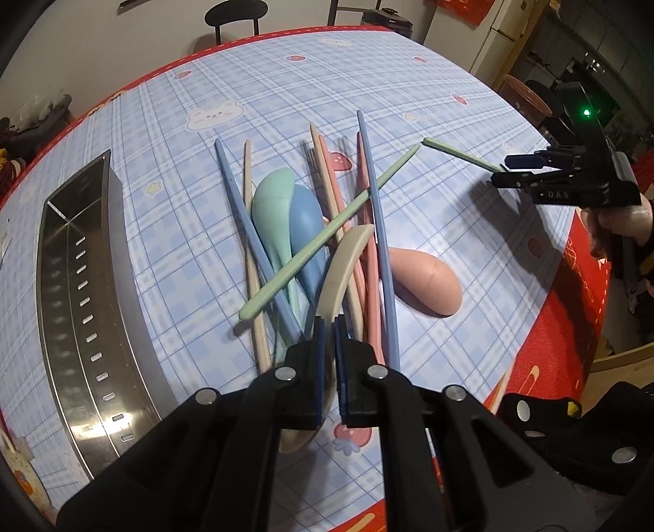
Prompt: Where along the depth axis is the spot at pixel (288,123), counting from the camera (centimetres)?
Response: I'd say 22.5 centimetres.

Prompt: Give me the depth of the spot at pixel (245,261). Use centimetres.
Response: 16.5 centimetres, roughly.

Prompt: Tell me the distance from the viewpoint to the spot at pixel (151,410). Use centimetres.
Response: The depth is 8.7 centimetres.

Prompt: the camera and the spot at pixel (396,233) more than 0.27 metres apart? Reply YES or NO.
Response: NO

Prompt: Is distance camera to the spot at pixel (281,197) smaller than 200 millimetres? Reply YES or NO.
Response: YES

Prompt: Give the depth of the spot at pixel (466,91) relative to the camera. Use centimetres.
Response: The spot at pixel (466,91) sits about 33.4 centimetres away.

